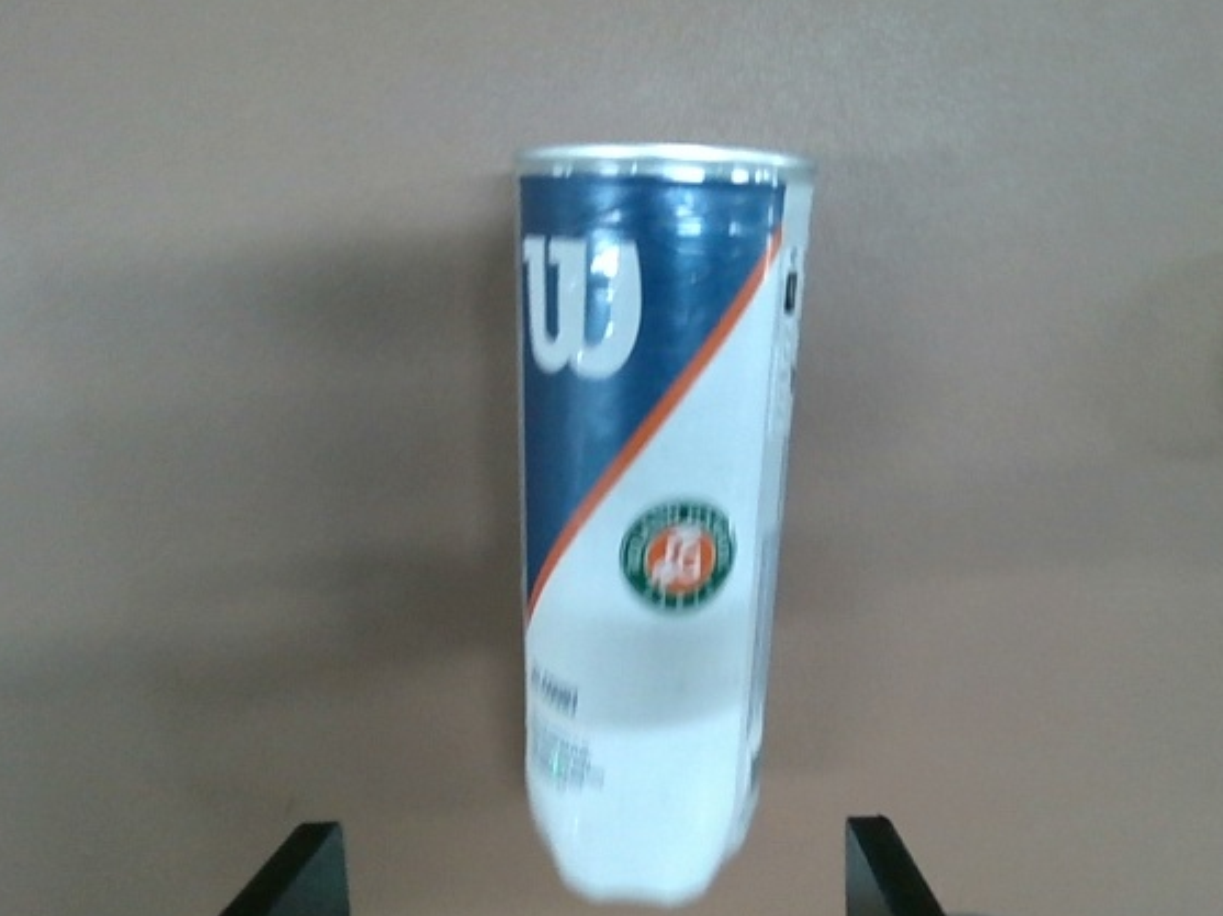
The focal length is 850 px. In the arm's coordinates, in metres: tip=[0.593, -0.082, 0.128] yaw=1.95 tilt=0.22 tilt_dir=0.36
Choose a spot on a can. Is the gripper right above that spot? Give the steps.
Can: pixel (659, 247)
Spot straight below the gripper: (610, 667)
Error right in the picture: about 0.013 m
Error up in the picture: about 0.107 m
Picture right, in the arm's axes = (cos(yaw), sin(yaw)) = (cos(1.95), sin(1.95)) = (-0.370, 0.929)
Picture up, in the arm's axes = (-sin(yaw), cos(yaw)) = (-0.929, -0.370)
Move = error right * picture right + error up * picture up = 0.013 * (-0.370, 0.929) + 0.107 * (-0.929, -0.370) = (-0.104, -0.028) m
Target = tip + move = (0.593, -0.082) + (-0.104, -0.028) = (0.489, -0.110) m
Length of the move = sqrt((-0.104)^2 + (-0.028)^2) = 0.108 m
Lined up (within 0.02 m)? 0.108 >= 0.02, so no
